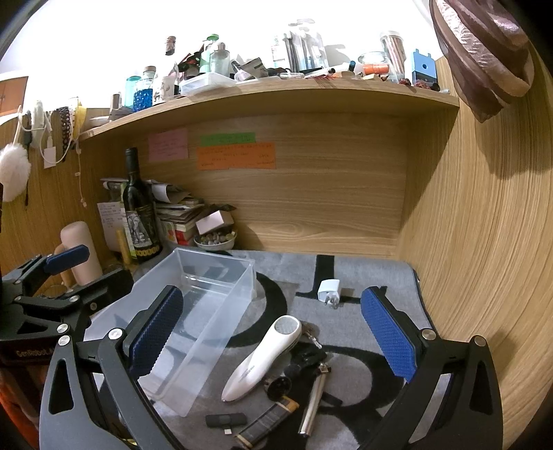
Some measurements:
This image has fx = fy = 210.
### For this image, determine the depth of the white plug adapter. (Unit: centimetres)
Somewhere near 34.1 centimetres.

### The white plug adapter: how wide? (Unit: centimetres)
I'd put it at 3.9 centimetres.

